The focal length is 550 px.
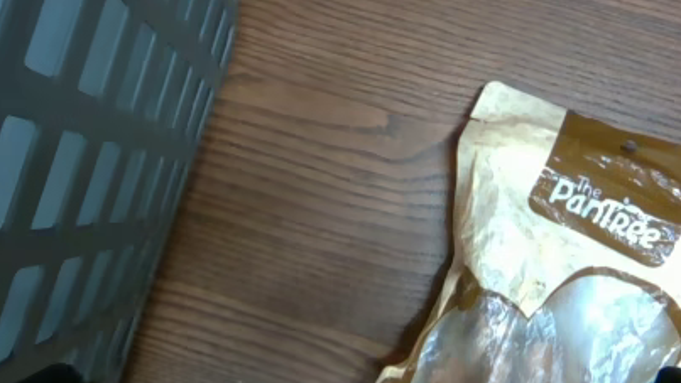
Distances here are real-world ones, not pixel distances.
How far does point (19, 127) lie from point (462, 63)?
0.747 ft

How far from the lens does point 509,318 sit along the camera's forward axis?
25.9cm

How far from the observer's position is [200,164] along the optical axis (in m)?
0.309

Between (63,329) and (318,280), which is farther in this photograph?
(318,280)

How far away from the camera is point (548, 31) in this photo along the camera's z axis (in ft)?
0.986

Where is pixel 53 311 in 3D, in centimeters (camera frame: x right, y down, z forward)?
(-9.7, 4.1, 18.5)

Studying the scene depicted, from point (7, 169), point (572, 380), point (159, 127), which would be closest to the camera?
point (7, 169)

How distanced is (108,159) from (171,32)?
5.5 centimetres

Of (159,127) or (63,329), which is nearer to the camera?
(63,329)

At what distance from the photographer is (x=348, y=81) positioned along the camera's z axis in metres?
0.306

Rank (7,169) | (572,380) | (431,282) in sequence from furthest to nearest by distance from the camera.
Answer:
(431,282)
(572,380)
(7,169)

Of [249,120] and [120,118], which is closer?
[120,118]

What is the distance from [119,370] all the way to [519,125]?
0.245m

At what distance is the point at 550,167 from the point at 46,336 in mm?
225

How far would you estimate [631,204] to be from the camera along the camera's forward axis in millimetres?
258

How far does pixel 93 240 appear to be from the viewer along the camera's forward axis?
0.200 m

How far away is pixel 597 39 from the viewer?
0.299 m

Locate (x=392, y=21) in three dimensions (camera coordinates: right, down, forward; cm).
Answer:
(2.9, -9.5, 30.6)

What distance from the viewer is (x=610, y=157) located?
26.6 centimetres

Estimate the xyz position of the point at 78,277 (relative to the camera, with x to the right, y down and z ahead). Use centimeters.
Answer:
(-9.4, 3.1, 19.7)

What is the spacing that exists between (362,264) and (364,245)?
0.010 meters

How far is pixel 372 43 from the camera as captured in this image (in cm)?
30.6

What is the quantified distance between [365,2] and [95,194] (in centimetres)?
18.6
